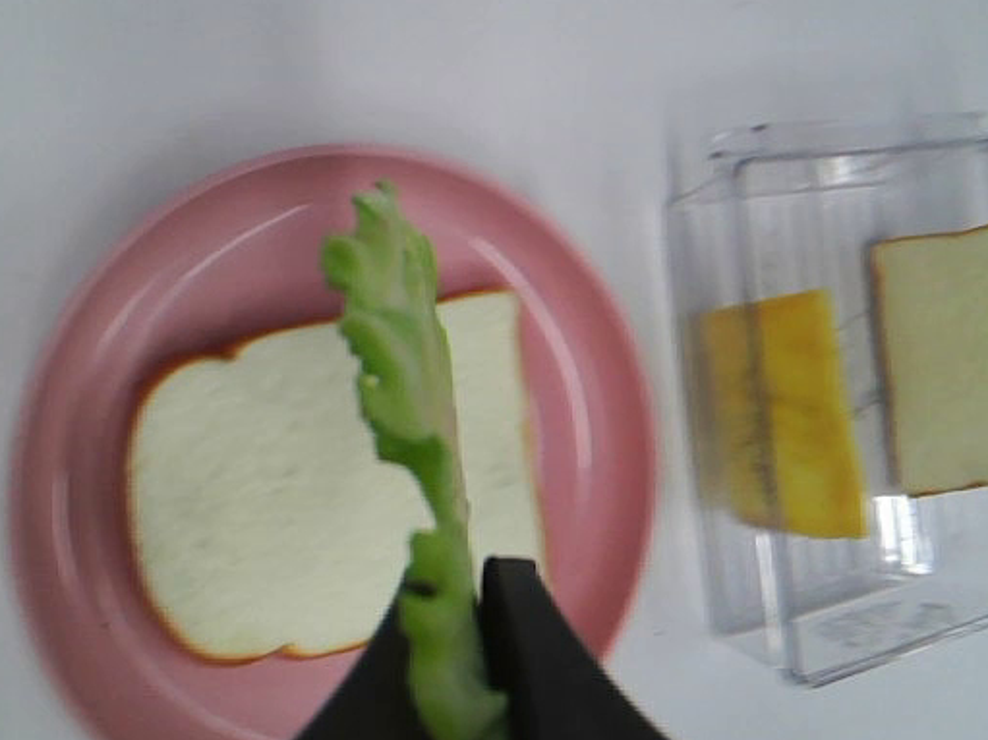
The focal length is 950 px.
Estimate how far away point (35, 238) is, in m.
0.29
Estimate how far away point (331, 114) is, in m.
0.33
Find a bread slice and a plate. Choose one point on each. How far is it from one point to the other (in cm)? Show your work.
Bread slice: pixel (981, 306), depth ≈ 36.9 cm
Plate: pixel (221, 267), depth ≈ 30.1 cm
Offset in the image plane ≈ 27.5 cm
Depth offset = 36.9 − 30.1 = 6.8 cm
Distance = √(offset in the image plane² + depth offset²) = √(27.5² + 6.8²) = 28.3 cm
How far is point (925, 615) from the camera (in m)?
0.38
